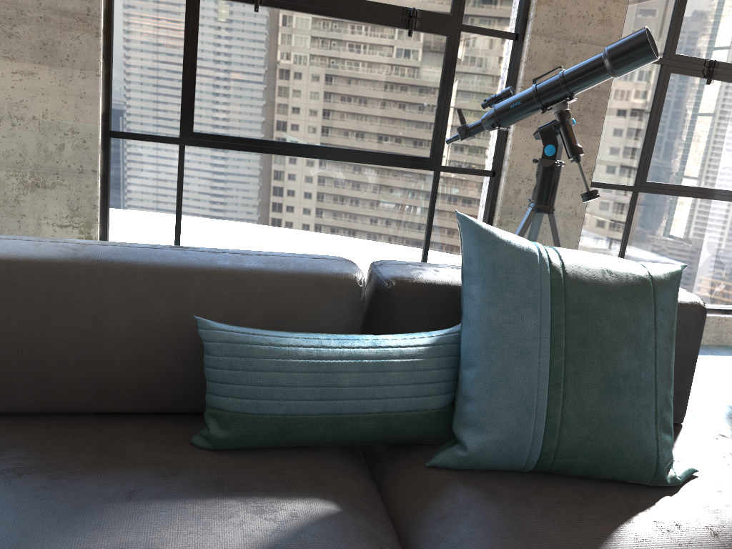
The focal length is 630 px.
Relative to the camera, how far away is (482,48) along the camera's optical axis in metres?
2.87

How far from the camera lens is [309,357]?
1178 millimetres

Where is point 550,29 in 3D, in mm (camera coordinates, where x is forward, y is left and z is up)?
(2849, -827, 1100)

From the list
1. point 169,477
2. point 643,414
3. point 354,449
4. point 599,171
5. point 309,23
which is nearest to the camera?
point 169,477

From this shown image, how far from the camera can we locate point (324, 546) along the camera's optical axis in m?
0.95

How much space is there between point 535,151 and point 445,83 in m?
0.54

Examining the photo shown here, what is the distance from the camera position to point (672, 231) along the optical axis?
11.1 ft

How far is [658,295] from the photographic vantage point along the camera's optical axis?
129cm

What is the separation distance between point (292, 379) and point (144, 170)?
1.82 metres

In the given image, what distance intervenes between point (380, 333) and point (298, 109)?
64.0 inches

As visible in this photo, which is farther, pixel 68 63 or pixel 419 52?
pixel 419 52

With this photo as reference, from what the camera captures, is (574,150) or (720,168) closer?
(574,150)

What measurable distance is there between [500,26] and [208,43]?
1291 mm

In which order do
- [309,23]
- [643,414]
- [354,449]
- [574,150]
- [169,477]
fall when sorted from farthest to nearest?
[309,23], [574,150], [354,449], [643,414], [169,477]

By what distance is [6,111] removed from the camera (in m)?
2.42

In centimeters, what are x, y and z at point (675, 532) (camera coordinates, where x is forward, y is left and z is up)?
(108, -53, -44)

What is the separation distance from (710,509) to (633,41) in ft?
5.06

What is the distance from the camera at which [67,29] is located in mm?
2401

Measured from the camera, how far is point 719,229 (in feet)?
11.3

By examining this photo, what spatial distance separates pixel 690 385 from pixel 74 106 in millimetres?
2333

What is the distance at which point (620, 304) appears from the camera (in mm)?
1251

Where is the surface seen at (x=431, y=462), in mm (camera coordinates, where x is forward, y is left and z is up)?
(1199, -124, -356)

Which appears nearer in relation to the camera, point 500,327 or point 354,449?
point 500,327
